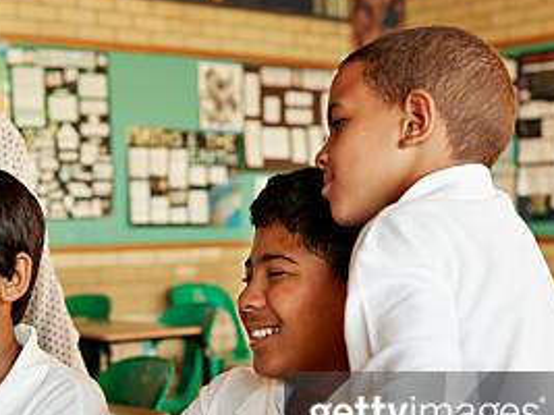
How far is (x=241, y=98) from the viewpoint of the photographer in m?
7.61

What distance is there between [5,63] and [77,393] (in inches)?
199

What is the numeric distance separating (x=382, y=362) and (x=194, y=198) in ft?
20.6

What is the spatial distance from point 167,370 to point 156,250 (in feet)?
12.4

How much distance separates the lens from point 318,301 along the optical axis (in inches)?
55.1

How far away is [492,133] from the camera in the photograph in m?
1.37

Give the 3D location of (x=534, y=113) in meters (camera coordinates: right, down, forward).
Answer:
(1.46, -0.53, 7.09)

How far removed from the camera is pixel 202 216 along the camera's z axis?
24.3 feet

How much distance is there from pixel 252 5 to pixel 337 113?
6.51 meters

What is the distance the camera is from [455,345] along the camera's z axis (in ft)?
3.78

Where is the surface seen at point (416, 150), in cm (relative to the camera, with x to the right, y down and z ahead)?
(15, -6, 132)

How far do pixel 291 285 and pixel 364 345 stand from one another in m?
0.24

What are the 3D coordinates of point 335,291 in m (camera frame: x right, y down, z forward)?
(0.07, 0.10, 1.41)

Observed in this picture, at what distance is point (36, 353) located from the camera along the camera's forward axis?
1793 mm

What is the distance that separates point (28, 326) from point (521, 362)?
1017mm

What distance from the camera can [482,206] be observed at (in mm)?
1252

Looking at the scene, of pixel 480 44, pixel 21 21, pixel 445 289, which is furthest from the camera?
pixel 21 21

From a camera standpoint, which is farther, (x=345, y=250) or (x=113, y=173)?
(x=113, y=173)

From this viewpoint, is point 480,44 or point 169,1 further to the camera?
point 169,1

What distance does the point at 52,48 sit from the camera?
673 centimetres

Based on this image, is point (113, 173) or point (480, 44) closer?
point (480, 44)

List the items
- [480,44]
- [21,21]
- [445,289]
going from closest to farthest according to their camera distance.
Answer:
[445,289], [480,44], [21,21]

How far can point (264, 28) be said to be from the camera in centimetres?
775
